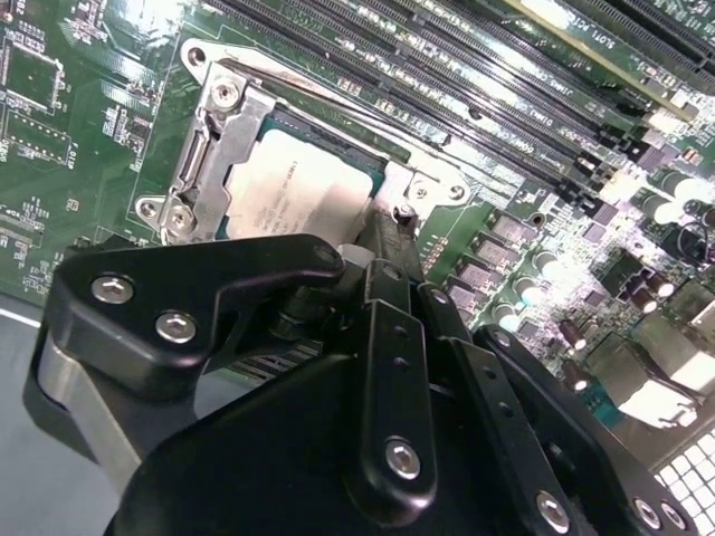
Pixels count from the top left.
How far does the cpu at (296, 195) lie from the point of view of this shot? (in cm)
15.0

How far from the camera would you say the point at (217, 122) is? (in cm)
14.2

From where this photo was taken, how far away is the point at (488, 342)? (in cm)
11.7

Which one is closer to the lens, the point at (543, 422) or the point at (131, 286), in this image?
point at (131, 286)

